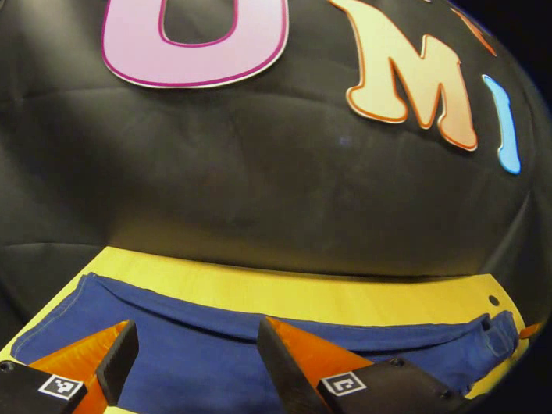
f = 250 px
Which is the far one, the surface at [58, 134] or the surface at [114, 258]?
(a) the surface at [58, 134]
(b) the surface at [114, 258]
b
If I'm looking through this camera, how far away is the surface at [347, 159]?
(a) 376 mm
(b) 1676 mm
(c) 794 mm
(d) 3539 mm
a
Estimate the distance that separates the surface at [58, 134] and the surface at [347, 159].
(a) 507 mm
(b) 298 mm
a
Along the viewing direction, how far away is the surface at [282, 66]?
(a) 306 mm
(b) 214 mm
a
